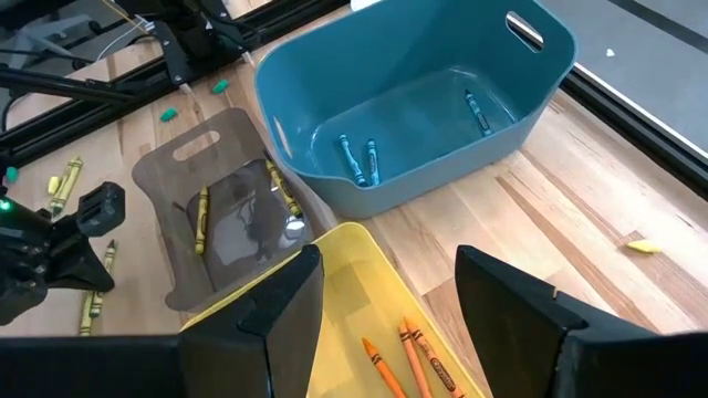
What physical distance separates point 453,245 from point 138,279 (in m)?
0.355

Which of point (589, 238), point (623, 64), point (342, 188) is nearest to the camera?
point (342, 188)

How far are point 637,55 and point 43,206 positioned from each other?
78.64 inches

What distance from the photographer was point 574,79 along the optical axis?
0.414 metres

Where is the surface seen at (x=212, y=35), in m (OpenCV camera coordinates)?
(-0.228, -0.251, 0.547)

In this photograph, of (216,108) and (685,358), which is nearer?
(685,358)

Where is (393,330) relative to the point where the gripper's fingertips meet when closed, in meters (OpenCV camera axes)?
(0.019, 0.103, 0.221)

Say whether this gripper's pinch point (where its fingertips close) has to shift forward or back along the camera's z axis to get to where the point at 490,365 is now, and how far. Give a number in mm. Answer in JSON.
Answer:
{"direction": "back", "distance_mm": 26}

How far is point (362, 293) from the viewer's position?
0.352 metres

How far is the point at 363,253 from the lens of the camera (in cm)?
36.1

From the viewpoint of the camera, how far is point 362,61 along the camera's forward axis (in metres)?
0.421

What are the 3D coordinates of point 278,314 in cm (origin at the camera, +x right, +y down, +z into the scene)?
(-1.5, 2.1, 6.4)

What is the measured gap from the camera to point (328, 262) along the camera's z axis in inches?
13.96

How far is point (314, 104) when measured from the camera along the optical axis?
43.7 centimetres

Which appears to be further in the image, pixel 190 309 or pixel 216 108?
pixel 216 108

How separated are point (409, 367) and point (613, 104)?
13.86 inches

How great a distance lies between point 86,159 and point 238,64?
10.49 inches

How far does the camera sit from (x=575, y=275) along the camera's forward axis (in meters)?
0.325

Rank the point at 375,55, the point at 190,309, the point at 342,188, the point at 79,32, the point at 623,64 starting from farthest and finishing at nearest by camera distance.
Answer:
the point at 79,32 > the point at 623,64 > the point at 375,55 > the point at 190,309 > the point at 342,188

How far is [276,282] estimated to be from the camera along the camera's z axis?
0.253 ft

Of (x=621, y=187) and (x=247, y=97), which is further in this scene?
(x=247, y=97)

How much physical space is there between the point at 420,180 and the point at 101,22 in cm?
294.9

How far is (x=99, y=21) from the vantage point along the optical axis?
2.381 meters

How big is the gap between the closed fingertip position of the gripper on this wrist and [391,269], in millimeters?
194

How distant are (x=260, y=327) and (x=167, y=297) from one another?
15.56 inches

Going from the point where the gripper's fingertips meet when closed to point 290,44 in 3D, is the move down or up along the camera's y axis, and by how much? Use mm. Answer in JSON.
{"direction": "up", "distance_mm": 179}

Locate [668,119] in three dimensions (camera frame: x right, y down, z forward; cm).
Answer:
(115.3, -29.5, 132.8)
